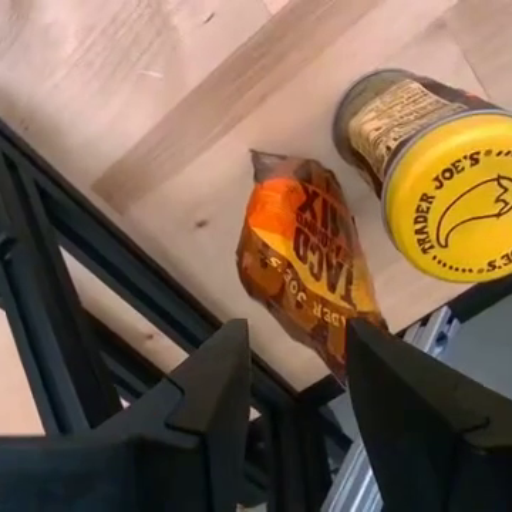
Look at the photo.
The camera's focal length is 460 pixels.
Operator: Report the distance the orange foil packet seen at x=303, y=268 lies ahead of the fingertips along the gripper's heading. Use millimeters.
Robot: Looks like 49 millimeters.
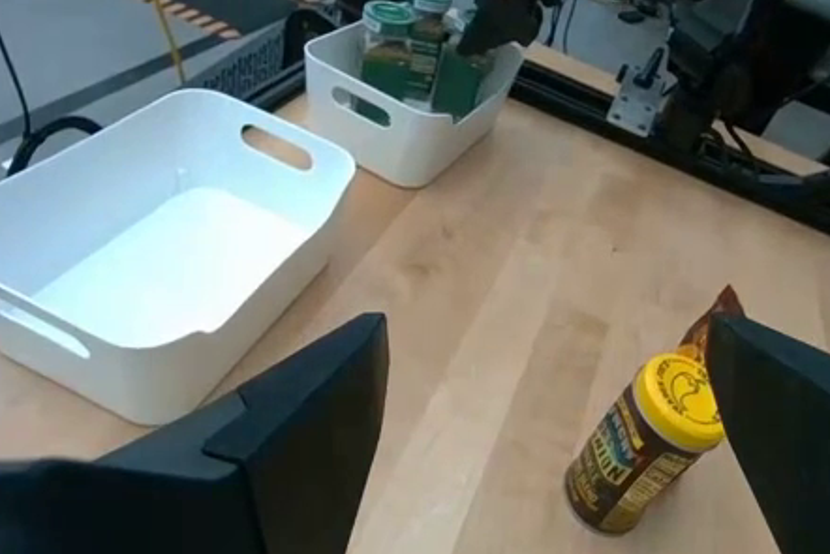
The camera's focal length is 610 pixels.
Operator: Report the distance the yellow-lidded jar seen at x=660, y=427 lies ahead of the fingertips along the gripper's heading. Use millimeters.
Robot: Looks like 141 millimeters.
